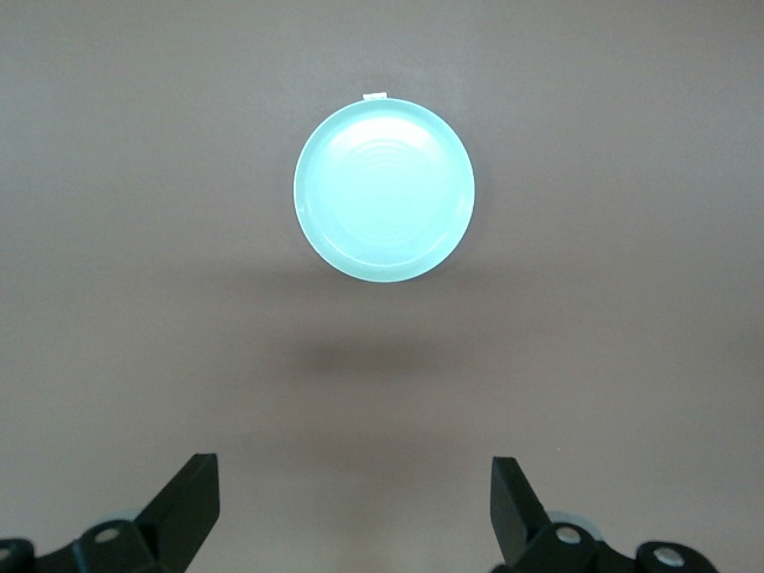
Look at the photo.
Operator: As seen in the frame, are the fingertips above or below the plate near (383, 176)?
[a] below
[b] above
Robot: a
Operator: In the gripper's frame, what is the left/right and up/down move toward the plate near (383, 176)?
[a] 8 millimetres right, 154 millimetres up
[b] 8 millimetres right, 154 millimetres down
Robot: a
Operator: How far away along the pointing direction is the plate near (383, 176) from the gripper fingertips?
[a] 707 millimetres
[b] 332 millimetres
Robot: b
